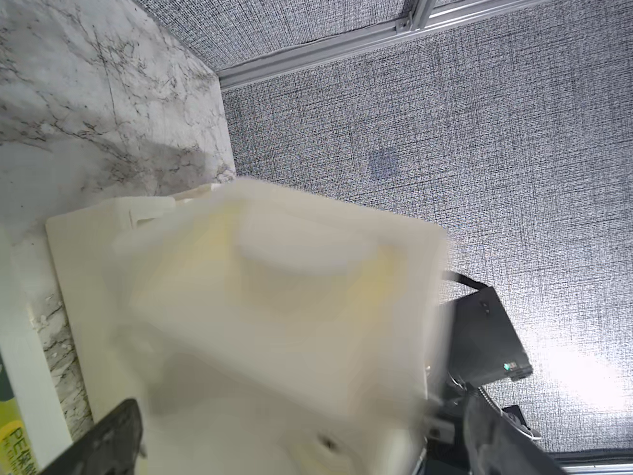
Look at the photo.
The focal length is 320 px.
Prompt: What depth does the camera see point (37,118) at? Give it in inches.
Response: 10.2 in

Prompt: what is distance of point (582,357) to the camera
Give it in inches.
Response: 30.9 in

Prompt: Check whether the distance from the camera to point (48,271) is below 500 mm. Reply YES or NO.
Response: YES

